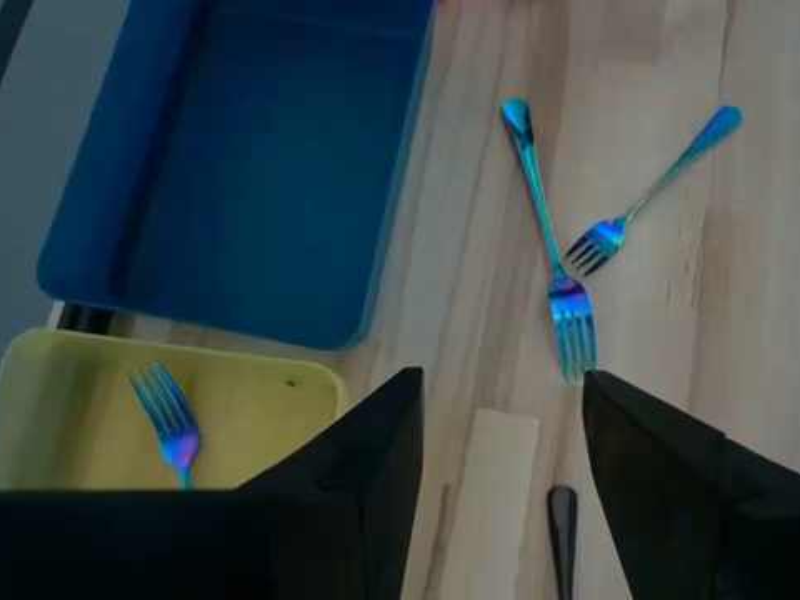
Question: Which side of the image, right or left, is nearer to the blue tray at x=225, y=215?
Answer: Left.

Question: Suppose an object were set at the exact midpoint of the blue utensil at x=595, y=247 and the blue fork at x=162, y=400. Would it show up left of the blue utensil at x=595, y=247 in the image?
Answer: Yes.

Question: If the blue utensil at x=595, y=247 and the blue fork at x=162, y=400 were packed into a tray keeping their left-to-right order from the photo, which end would the blue utensil at x=595, y=247 go in, right or left?
Answer: Right.

Question: To group a napkin with the blue tray at x=225, y=215, which side of the photo, left or right, should it be placed on?
Answer: Left.

